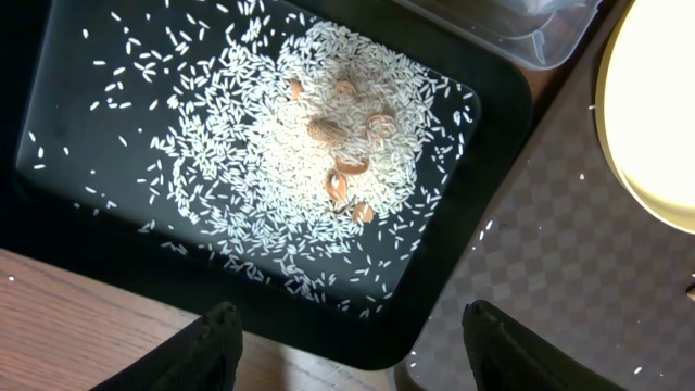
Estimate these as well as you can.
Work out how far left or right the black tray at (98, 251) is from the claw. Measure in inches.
5.7 in left, approximately.
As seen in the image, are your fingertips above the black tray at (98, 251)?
No.
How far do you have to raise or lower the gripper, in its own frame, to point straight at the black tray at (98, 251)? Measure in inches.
It's 1.8 in down.
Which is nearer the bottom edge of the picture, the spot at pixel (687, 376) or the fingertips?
The spot at pixel (687, 376) is closer to the bottom edge than the fingertips.
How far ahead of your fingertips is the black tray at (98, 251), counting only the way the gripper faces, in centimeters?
9.6 cm.
